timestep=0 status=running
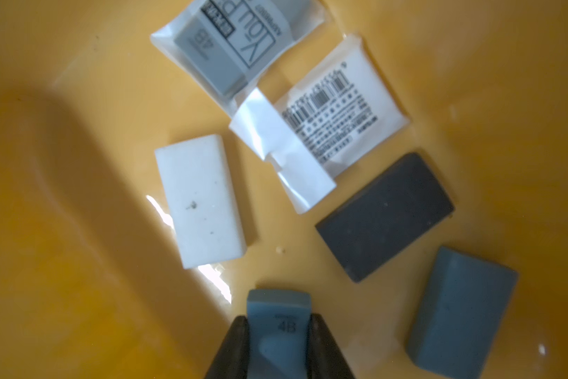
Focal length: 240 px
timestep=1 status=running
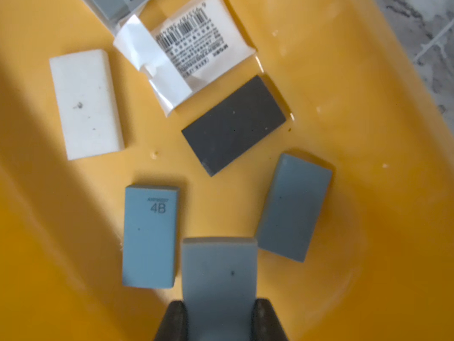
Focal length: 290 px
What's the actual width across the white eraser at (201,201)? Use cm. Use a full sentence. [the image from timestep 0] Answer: To grasp the white eraser at (201,201), the gripper must open about 2.5 cm.
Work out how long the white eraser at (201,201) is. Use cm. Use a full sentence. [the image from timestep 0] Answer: The estimate for the length of the white eraser at (201,201) is 4.4 cm.
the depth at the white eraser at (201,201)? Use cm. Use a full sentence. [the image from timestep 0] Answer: The distance from the camera to the white eraser at (201,201) is 8.8 cm.
